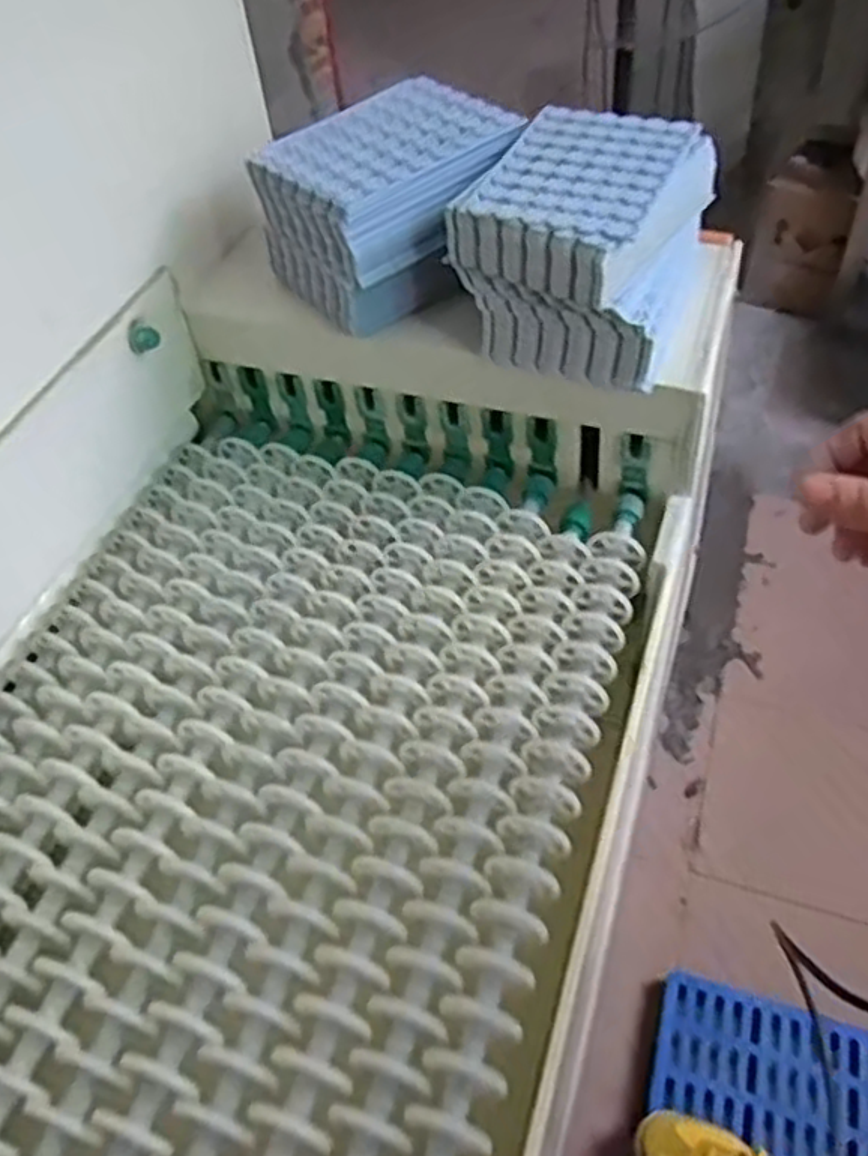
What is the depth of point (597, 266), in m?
0.61
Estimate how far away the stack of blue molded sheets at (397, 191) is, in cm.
71.2
